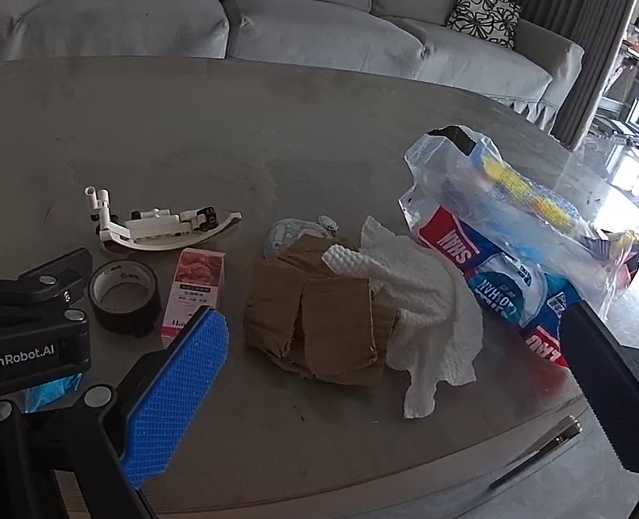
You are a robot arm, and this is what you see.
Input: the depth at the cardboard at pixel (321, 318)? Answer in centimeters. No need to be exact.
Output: 23 cm.
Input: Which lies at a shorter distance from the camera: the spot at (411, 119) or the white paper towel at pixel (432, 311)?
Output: The white paper towel at pixel (432, 311).
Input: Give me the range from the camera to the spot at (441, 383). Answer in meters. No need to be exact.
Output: 0.25 m.
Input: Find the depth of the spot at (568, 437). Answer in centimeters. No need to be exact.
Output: 42 cm.
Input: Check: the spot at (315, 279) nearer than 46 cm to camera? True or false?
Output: True.
